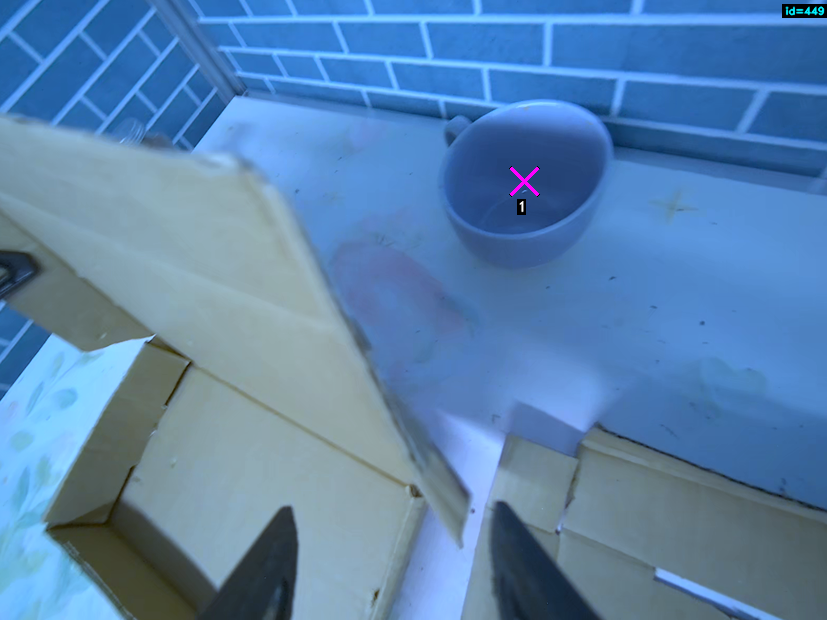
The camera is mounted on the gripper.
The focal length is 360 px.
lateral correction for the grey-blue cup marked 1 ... right
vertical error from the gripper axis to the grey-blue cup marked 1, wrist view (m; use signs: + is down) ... -0.048
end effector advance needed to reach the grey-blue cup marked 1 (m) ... 0.275
